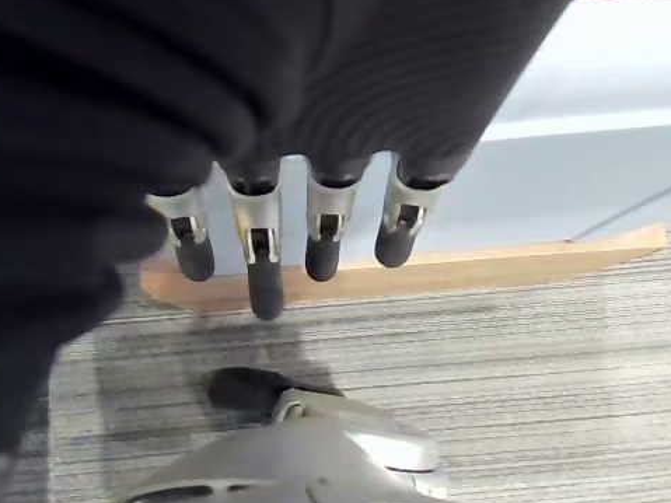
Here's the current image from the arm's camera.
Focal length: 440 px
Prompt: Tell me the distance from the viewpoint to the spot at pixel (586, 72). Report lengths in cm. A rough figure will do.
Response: 22 cm

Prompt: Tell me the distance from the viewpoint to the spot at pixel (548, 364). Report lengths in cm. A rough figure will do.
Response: 64 cm

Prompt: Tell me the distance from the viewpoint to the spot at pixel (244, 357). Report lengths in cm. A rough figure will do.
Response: 58 cm

